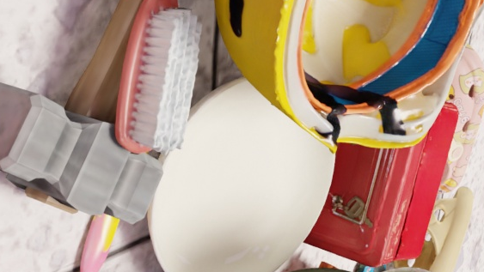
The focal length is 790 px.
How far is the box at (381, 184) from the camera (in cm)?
72.9
